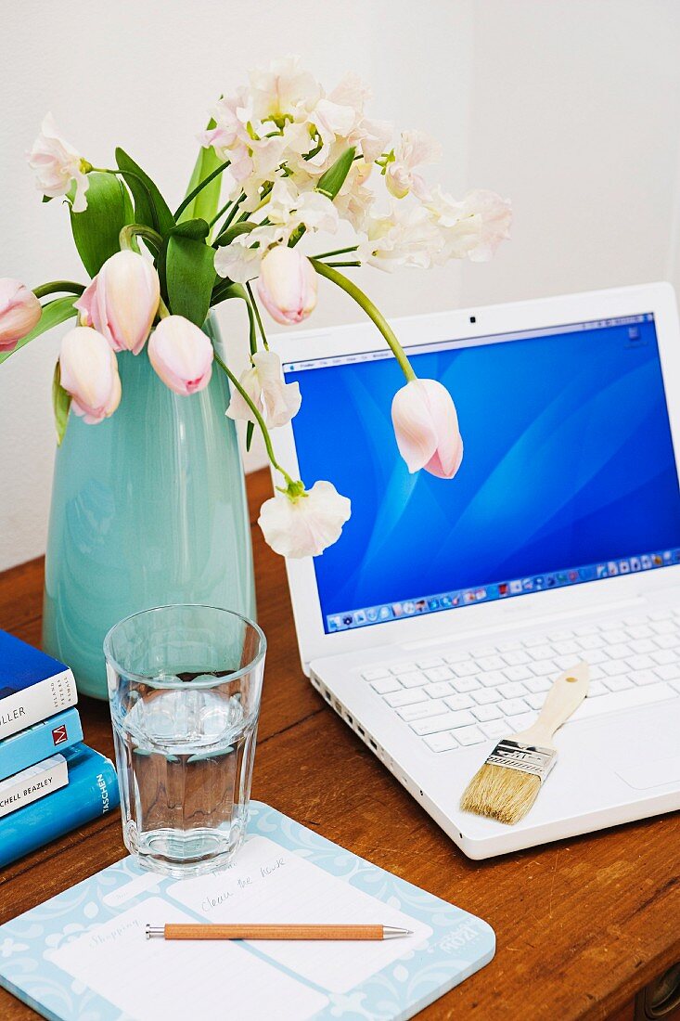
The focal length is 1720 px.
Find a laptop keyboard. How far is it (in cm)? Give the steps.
Position in the image: (526, 678)
Edge pixels: (385, 703), (679, 651)
Span in the image = sqrt((679 - 385)^2 + (703 - 651)^2) = 299 px
Physical span ≈ 20.2 cm
Distance from the camera = focal length * physical span / span in the image = 1720 * 20.2 / 299 = 116.2 cm
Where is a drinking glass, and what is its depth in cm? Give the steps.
Position in the image: (184, 733)
Edge pixels: (182, 876), (186, 604)
Span in the image = sqrt((186 - 182)^2 + (876 - 604)^2) = 272 px
Physical span ≈ 16.0 cm
Distance from the camera = focal length * physical span / span in the image = 1720 * 16.0 / 272 = 101.2 cm
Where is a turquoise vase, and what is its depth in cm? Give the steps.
Position in the image: (144, 514)
Edge pixels: (80, 690), (214, 328)
Span in the image = sqrt((214 - 80)^2 + (690 - 328)^2) = 386 px
Physical span ≈ 24.7 cm
Distance from the camera = focal length * physical span / span in the image = 1720 * 24.7 / 386 = 110.1 cm
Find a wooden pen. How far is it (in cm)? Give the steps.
Position in the image: (275, 932)
Edge pixels: (146, 932), (412, 935)
Span in the image = sqrt((412 - 146)^2 + (935 - 932)^2) = 266 px
Physical span ≈ 14.6 cm
Distance from the camera = focal length * physical span / span in the image = 1720 * 14.6 / 266 = 94.4 cm
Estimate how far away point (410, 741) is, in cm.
109.2
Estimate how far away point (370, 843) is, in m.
1.030
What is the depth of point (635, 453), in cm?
128.1
